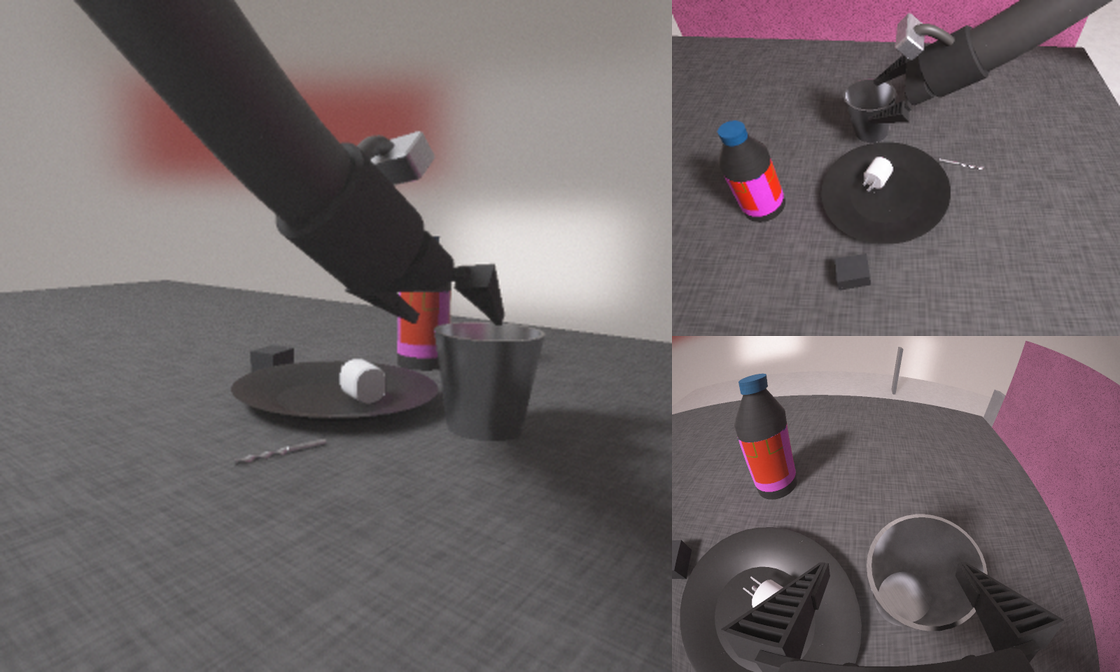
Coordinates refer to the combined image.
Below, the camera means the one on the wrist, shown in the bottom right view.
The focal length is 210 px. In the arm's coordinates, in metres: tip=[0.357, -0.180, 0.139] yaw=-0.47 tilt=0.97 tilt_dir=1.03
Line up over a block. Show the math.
Block: pixel (675, 559)
Spot straight below the gripper: (879, 601)
Offset right in the picture: about -0.231 m
Offset up in the picture: about -0.003 m
Picture right, in the arm's axes = (cos(yaw), sin(yaw)) = (cos(-0.47), sin(-0.47)) = (0.892, -0.453)
Picture up, in the arm's axes = (-sin(yaw), cos(yaw)) = (0.453, 0.892)
Move = offset right * picture right + offset up * picture up = -0.231 * (0.892, -0.453) + (-0.003) * (0.453, 0.892) = (-0.207, 0.102) m
Goal = tip + move = (0.357, -0.180) + (-0.207, 0.102) = (0.150, -0.078) m
Length of the move = sqrt((-0.207)^2 + 0.102^2) = 0.231 m
Lined up before moving (within 0.02 m)? 0.231 >= 0.02, so no
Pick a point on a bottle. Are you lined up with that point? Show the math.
Bottle: pixel (765, 439)
Spot straight below the gripper: (879, 601)
Offset right in the picture: about -0.128 m
Offset up in the picture: about 0.122 m
Picture right, in the arm's axes = (cos(yaw), sin(yaw)) = (cos(-0.47), sin(-0.47)) = (0.892, -0.453)
Picture up, in the arm's axes = (-sin(yaw), cos(yaw)) = (0.453, 0.892)
Move = offset right * picture right + offset up * picture up = -0.128 * (0.892, -0.453) + 0.122 * (0.453, 0.892) = (-0.059, 0.167) m
Goal = tip + move = (0.357, -0.180) + (-0.059, 0.167) = (0.298, -0.013) m
Length of the move = sqrt((-0.059)^2 + 0.167^2) = 0.177 m
Lined up (within 0.02 m)? 0.177 >= 0.02, so no
